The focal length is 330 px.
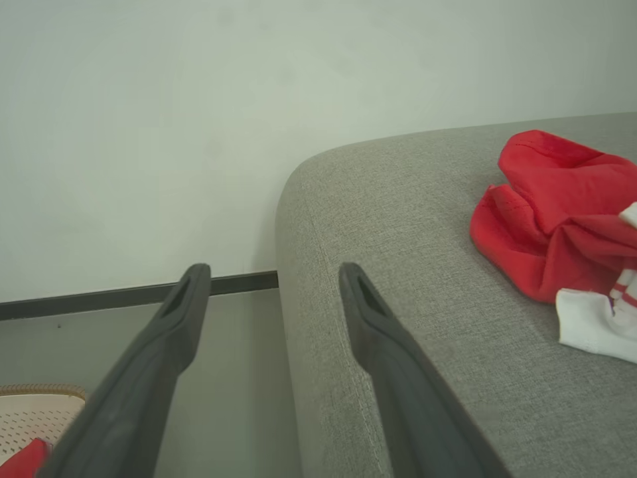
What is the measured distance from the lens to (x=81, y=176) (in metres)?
0.475

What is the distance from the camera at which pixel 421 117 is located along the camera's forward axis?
1.643 feet

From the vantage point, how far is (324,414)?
0.667 feet

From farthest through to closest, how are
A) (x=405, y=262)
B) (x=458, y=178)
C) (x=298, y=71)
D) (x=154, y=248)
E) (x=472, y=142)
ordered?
(x=154, y=248) → (x=298, y=71) → (x=472, y=142) → (x=458, y=178) → (x=405, y=262)

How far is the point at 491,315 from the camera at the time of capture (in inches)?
7.58

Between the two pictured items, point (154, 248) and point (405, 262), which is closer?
point (405, 262)

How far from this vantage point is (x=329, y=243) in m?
0.284

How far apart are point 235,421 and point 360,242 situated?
36.7cm

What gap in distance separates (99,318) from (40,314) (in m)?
0.135

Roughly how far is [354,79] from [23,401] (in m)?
0.602

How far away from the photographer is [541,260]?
19.4cm

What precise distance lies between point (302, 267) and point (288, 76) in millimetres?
281

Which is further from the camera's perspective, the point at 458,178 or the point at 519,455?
the point at 458,178

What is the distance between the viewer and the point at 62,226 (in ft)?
1.698

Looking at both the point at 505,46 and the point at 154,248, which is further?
the point at 154,248

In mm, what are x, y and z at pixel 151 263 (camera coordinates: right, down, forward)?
(-316, 45, 590)

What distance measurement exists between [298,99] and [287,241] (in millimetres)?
221

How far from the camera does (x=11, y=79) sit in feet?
1.273

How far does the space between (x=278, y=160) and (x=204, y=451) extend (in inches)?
17.35

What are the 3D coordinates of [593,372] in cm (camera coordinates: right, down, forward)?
(13.2, 6.4, 16.0)

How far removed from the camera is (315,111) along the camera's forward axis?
474mm

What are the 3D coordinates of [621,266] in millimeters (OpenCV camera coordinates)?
(144, 13, 162)

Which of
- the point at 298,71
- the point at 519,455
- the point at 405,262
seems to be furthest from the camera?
the point at 298,71
